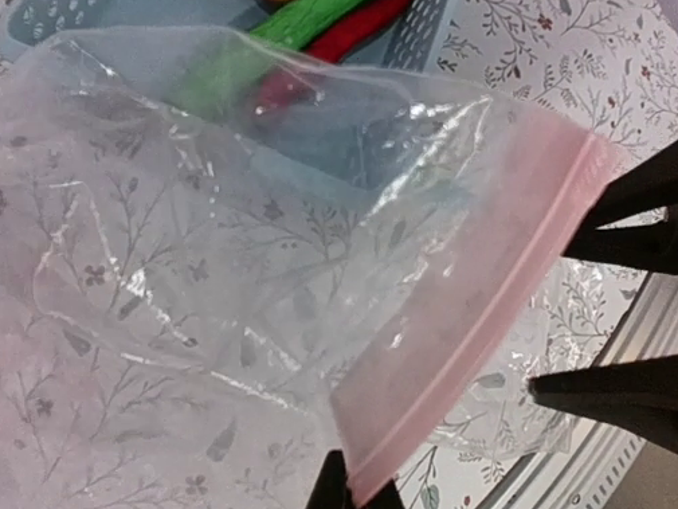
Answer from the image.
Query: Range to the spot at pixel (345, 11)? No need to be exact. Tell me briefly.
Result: Close to 10 in.
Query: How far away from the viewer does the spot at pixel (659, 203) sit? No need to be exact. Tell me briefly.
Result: 5 in or so.
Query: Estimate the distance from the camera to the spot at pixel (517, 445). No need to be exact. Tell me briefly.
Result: Close to 13 in.
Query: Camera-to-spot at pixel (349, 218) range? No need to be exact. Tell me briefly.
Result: Roughly 11 in from the viewpoint.
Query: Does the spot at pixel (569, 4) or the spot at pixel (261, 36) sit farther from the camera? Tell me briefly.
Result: It's the spot at pixel (569, 4).
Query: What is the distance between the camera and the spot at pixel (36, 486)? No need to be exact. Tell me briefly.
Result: I'd estimate 8 in.
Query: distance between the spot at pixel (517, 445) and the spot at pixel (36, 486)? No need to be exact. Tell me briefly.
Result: I'd say 13 in.
